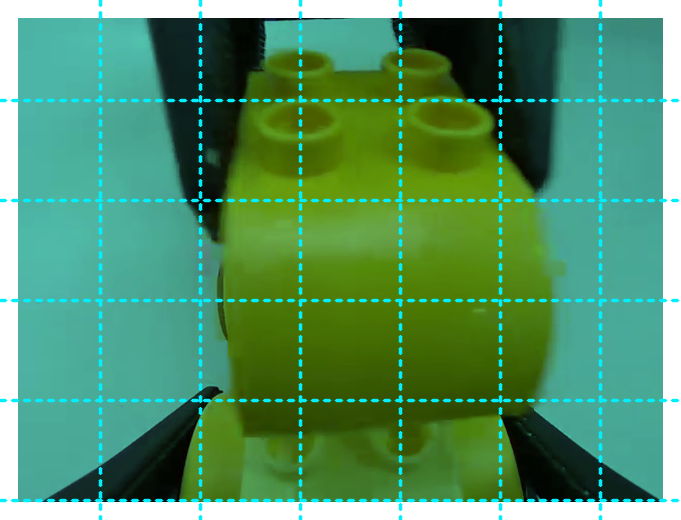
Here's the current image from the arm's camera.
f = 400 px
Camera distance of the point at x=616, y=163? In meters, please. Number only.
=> 0.170
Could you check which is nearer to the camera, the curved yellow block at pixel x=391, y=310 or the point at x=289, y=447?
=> curved yellow block at pixel x=391, y=310
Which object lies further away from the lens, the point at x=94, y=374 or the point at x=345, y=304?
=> point at x=94, y=374
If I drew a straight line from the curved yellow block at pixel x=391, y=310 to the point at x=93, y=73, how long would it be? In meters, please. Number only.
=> 0.280
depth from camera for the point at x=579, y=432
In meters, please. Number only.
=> 0.098
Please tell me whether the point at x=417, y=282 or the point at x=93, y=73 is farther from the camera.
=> point at x=93, y=73
